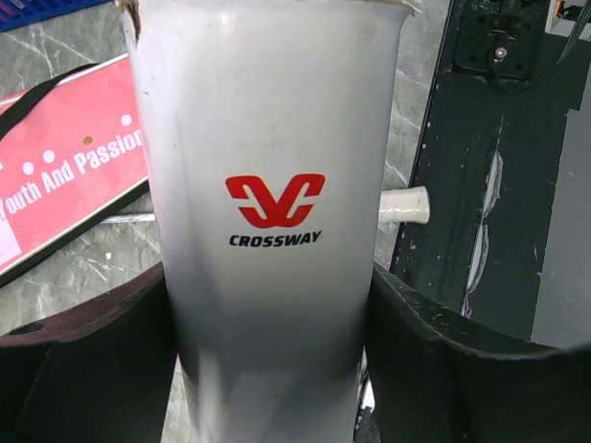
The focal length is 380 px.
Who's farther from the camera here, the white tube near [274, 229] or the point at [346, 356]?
point at [346, 356]
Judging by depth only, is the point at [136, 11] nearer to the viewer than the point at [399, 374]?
yep
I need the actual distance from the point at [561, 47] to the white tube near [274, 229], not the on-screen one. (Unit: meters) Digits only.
0.383
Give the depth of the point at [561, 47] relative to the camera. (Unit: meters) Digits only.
0.333
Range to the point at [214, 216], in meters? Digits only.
0.081
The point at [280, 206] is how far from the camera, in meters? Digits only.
0.079
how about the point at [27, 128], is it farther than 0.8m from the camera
nope
